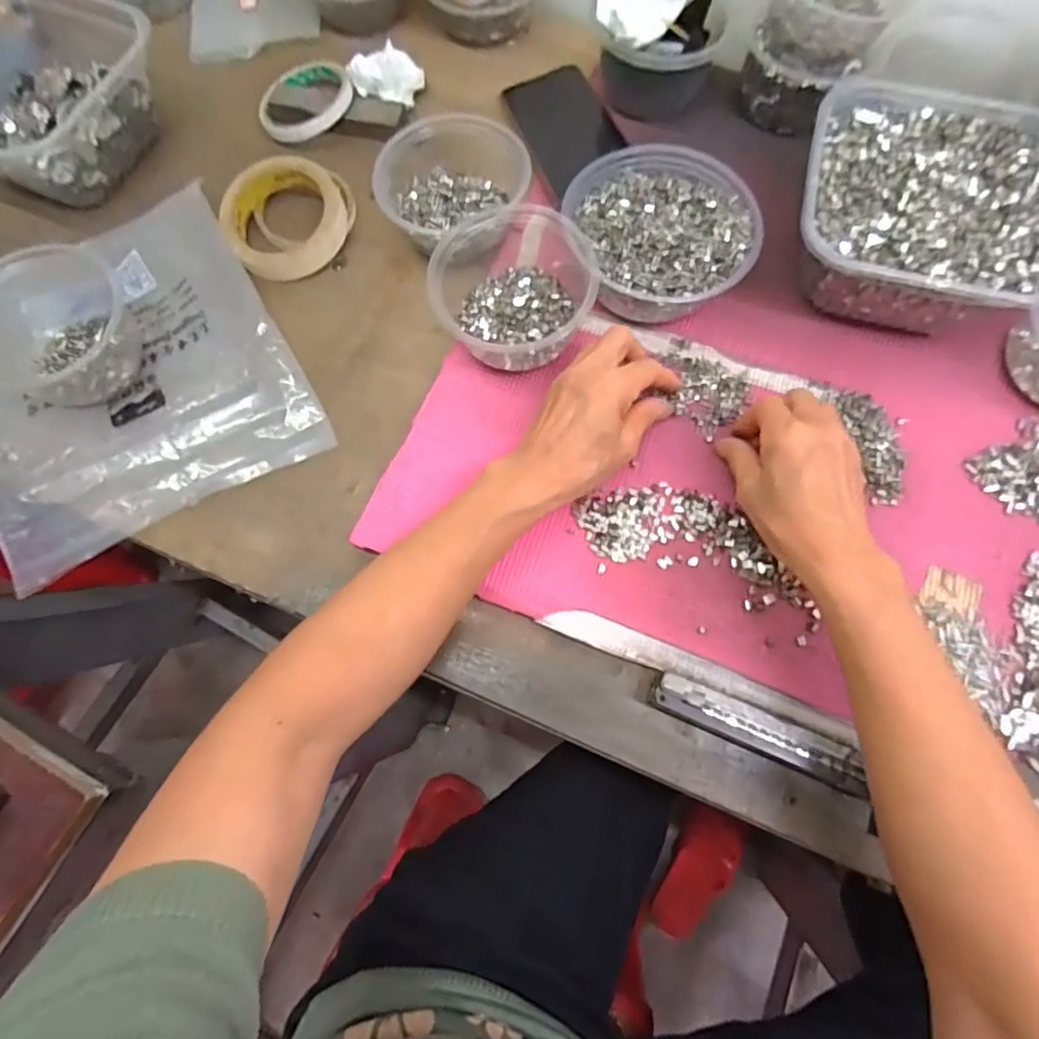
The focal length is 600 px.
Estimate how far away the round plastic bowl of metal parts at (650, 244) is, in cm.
45.2
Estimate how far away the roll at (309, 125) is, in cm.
53.5
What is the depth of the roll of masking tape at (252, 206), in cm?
49.5
